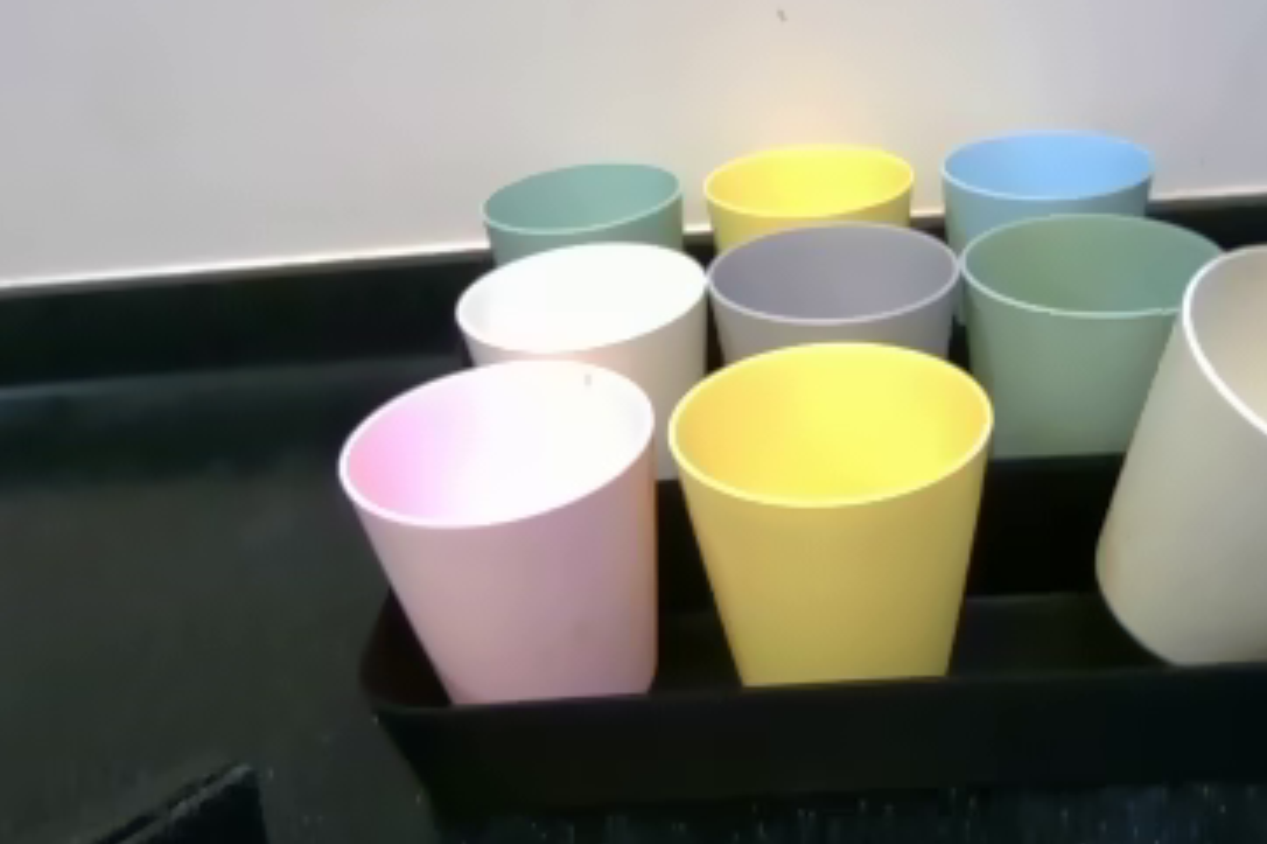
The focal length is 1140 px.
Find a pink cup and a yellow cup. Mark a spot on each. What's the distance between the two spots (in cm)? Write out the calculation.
Pink cup: at (502, 460), depth ≈ 33.2 cm
Yellow cup: at (827, 436), depth ≈ 32.9 cm
Offset across the image ≈ 9.5 cm
Depth offset = 33.2 - 32.9 = 0.3 cm
Total distance = √(offset across the image² + depth offset²) = √(9.5² + 0.3²) = 9.5 cm
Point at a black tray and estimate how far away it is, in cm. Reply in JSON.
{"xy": [1055, 705], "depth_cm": 28.0}
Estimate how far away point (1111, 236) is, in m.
0.41
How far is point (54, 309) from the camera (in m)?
0.56
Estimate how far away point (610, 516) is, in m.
0.28
